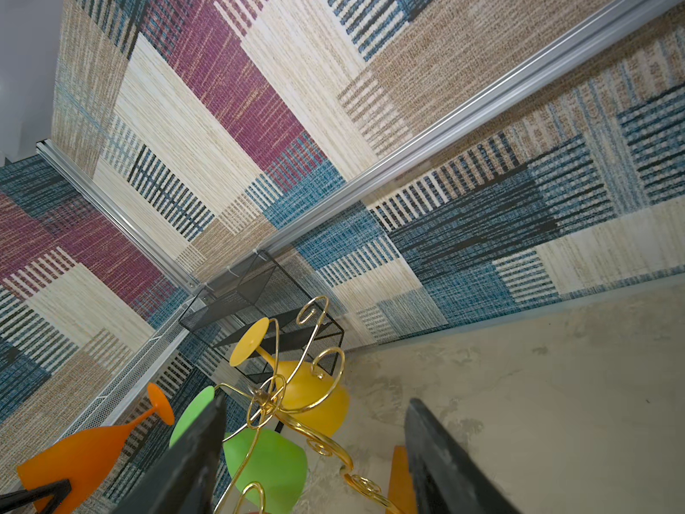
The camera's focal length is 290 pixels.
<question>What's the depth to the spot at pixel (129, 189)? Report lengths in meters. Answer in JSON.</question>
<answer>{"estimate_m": 0.726}</answer>
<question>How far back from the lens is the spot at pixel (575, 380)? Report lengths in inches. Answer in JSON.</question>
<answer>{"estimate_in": 18.0}</answer>
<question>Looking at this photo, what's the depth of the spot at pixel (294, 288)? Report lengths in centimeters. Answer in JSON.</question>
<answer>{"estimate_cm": 79.2}</answer>
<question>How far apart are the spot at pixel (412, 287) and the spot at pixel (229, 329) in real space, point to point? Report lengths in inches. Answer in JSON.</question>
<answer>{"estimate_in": 24.9}</answer>
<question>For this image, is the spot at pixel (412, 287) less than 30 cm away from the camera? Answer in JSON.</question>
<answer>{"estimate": false}</answer>
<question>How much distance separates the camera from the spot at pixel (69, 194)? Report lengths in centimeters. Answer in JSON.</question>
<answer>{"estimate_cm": 73.0}</answer>
